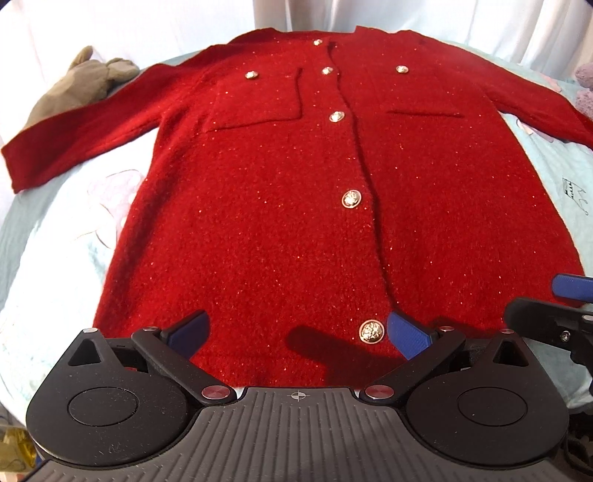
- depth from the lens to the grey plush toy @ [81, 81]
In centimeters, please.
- 36.7 centimeters
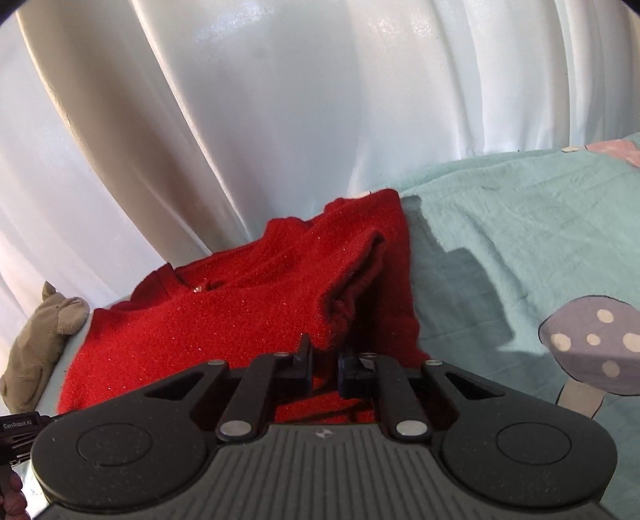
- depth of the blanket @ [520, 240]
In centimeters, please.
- 20.9 centimeters
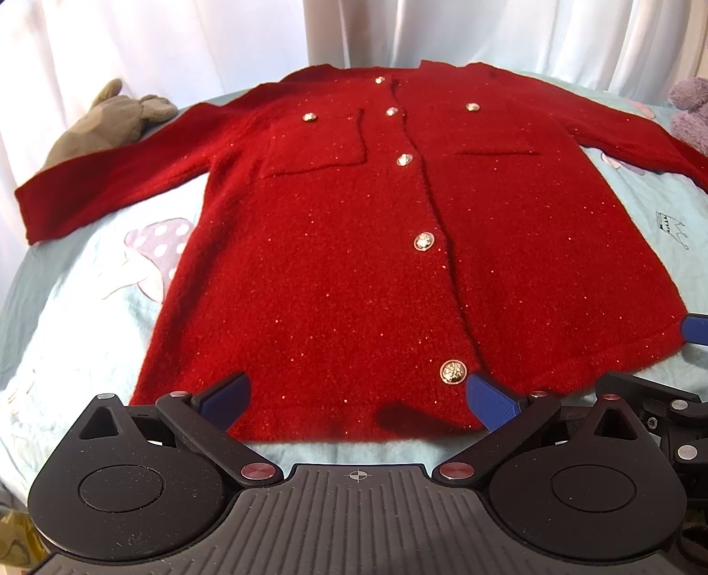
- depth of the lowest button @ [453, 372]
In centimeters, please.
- 21.0 centimeters
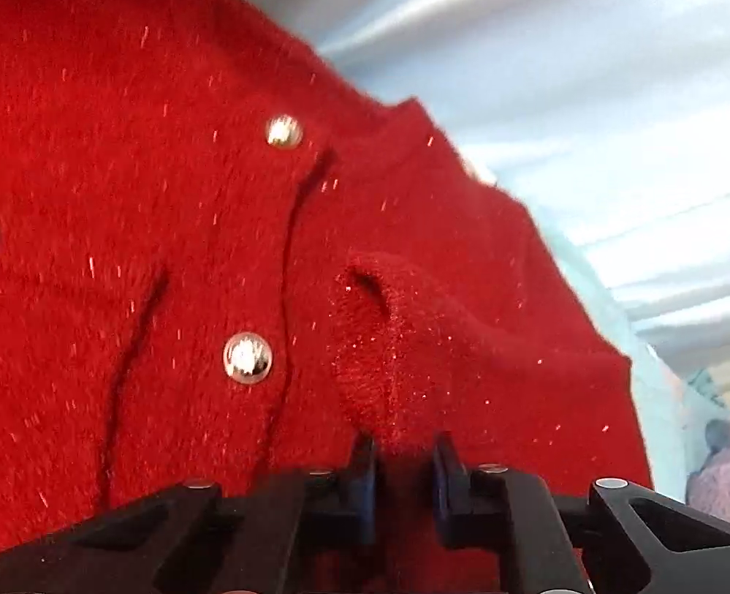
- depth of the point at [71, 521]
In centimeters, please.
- 12.6 centimeters
